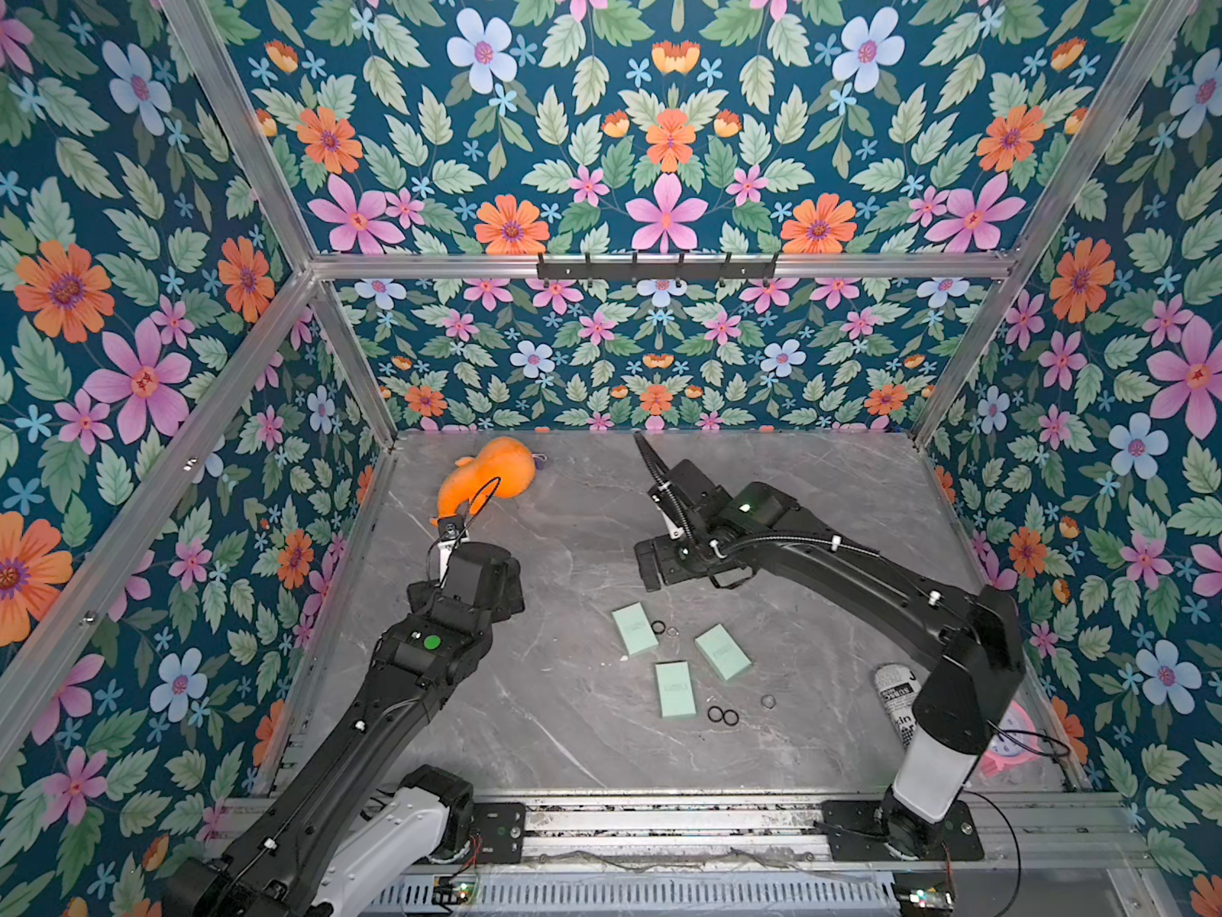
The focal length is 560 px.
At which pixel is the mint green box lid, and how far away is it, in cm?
(675, 691), 85.6 cm
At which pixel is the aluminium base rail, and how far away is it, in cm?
(754, 838), 75.7 cm
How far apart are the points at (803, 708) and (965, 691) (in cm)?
45.5
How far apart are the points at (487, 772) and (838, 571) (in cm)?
59.6
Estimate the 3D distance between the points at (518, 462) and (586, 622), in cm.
33.3
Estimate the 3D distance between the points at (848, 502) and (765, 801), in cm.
58.0
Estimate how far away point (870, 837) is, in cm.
71.8
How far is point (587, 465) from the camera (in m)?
1.185
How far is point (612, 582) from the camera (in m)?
0.998
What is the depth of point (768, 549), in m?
0.547
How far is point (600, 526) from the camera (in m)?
1.089
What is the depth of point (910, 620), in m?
0.479
